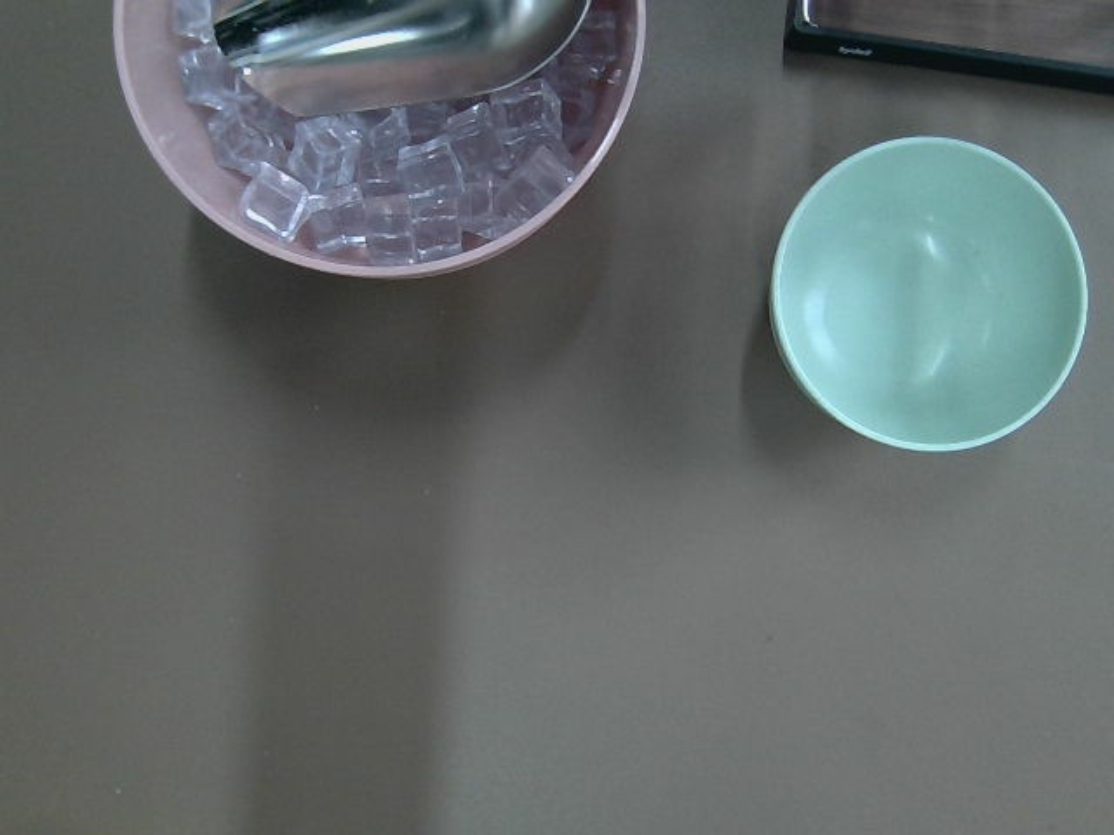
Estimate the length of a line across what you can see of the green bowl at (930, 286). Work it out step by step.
True size ≈ 13.3 cm
Opposite edges: (929, 138), (929, 449)
Apparent size = 449 - 138 = 311 px
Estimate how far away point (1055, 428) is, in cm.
39.7
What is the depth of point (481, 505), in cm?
38.7
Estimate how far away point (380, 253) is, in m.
0.339
